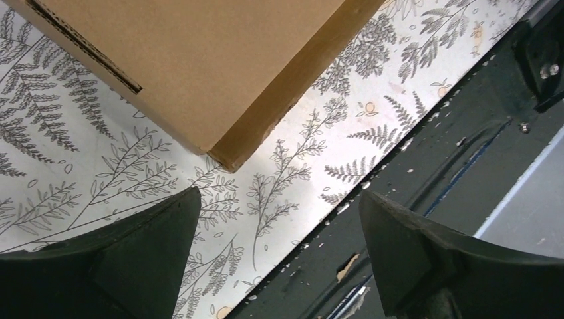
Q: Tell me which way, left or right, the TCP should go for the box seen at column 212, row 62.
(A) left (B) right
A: A
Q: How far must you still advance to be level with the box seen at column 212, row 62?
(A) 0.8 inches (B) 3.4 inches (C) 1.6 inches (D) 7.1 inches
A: C
